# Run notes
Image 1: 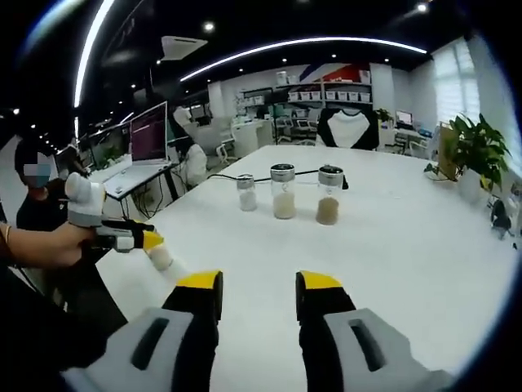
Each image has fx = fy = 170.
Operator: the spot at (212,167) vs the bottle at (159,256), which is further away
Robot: Of the spot at (212,167) and the bottle at (159,256), the one with the larger depth is the spot at (212,167).
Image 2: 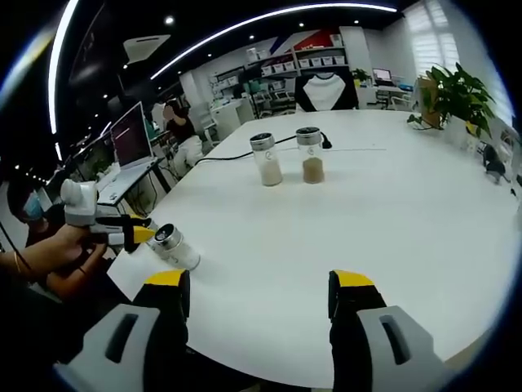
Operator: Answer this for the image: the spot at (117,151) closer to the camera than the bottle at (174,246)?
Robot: No
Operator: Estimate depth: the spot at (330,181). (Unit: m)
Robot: Along the camera's viewing axis, the spot at (330,181) is 0.37 m out.
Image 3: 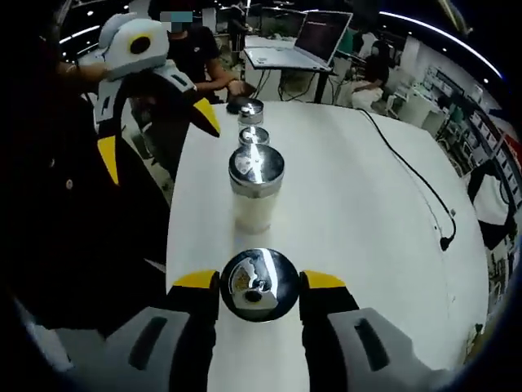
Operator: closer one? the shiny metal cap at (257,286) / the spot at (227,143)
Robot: Weighing the shiny metal cap at (257,286) against the spot at (227,143) for camera distance, the nearer is the shiny metal cap at (257,286).
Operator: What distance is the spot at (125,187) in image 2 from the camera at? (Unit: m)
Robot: Along the camera's viewing axis, the spot at (125,187) in image 2 is 0.45 m out.
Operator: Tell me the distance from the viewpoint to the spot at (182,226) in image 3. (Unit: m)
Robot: The spot at (182,226) in image 3 appears at a camera distance of 0.24 m.
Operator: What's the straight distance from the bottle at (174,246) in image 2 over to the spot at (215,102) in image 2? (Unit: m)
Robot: Taking depth into account, the bottle at (174,246) in image 2 and the spot at (215,102) in image 2 are 4.04 m apart.
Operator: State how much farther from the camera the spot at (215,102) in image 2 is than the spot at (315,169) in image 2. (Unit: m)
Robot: The range offset of the spot at (215,102) in image 2 beyond the spot at (315,169) in image 2 is 3.11 m.
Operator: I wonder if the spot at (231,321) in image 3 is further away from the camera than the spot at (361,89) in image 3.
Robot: No
